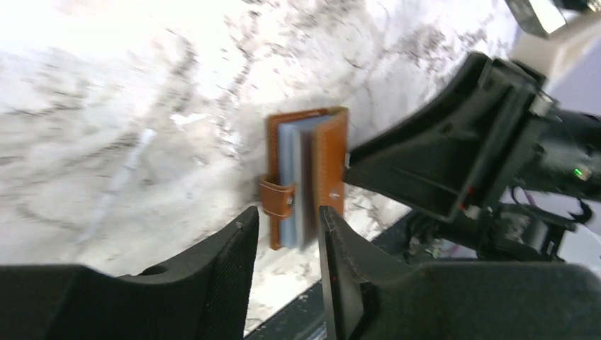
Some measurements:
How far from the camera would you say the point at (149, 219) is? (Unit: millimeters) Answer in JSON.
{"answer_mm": 165}
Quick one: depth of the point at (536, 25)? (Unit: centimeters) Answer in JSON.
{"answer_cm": 18.0}
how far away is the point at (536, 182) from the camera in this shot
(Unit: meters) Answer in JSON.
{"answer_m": 0.199}
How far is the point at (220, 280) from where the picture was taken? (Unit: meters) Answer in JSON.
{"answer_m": 0.080}
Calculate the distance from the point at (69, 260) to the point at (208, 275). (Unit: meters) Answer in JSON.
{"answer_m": 0.115}
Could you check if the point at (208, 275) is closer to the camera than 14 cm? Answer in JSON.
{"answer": true}
